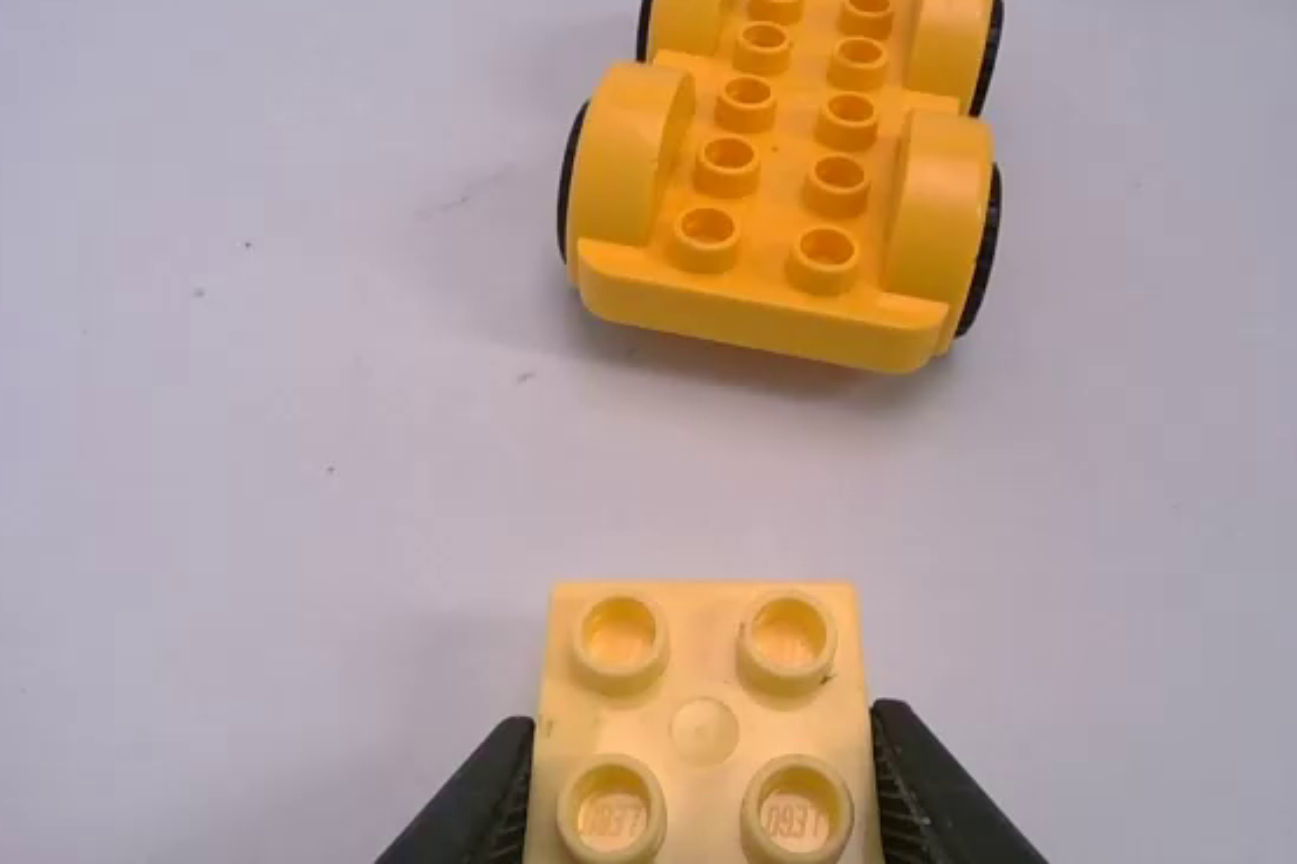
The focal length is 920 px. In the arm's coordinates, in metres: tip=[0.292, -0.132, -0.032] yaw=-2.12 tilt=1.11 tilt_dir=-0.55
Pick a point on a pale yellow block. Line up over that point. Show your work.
Pale yellow block: at (705, 783)
Going straight down, the gripper lands at: (701, 764)
Gap right in the picture ≈ 0.000 m
Gap up in the picture ≈ -0.004 m
Picture right, in the arm's axes = (cos(yaw), sin(yaw)) = (cos(-2.12), sin(-2.12)) = (-0.522, -0.853)
Picture up, in the arm's axes = (-sin(yaw), cos(yaw)) = (0.853, -0.522)
Move = gap right × picture right + gap up × picture up = 0.000 × (-0.522, -0.853) + (-0.004) × (0.853, -0.522) = (-0.003, 0.002) m
Target = tip + move = (0.292, -0.132) + (-0.003, 0.002) = (0.289, -0.130) m
Distance to move = √((-0.003)² + 0.002²) = 0.004 m
Lined up already (within 0.02 m)? 0.004 < 0.02, so yes
